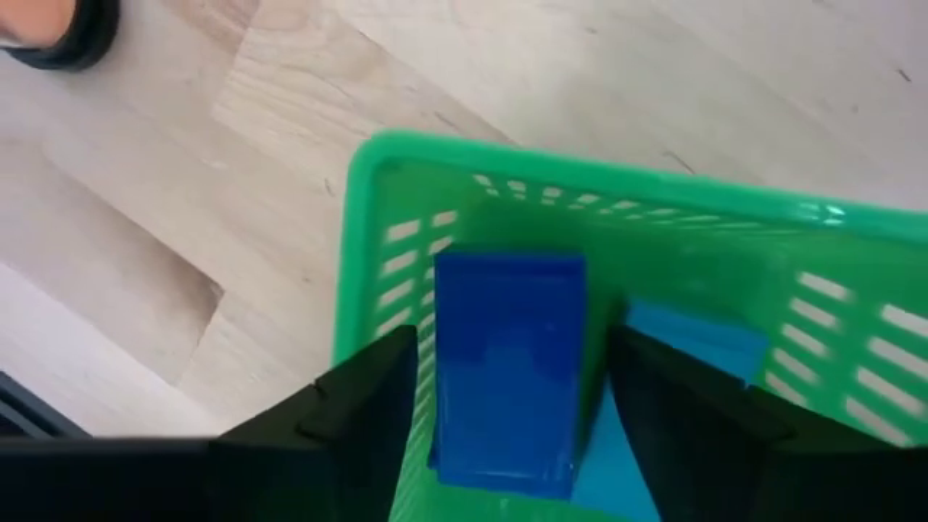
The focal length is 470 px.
Prompt: Measure the gap from the fingertips to the lighter blue block near (702, 345). Reply in plain English.
Response: 5.1 cm from the fingertips.

Prompt: In the wrist view, how should the gripper be shifted to sit in line with the blue flat block near (506, 361)? Reply in plain English.
Response: The offset is 0.1 cm to the left and 0.4 cm down.

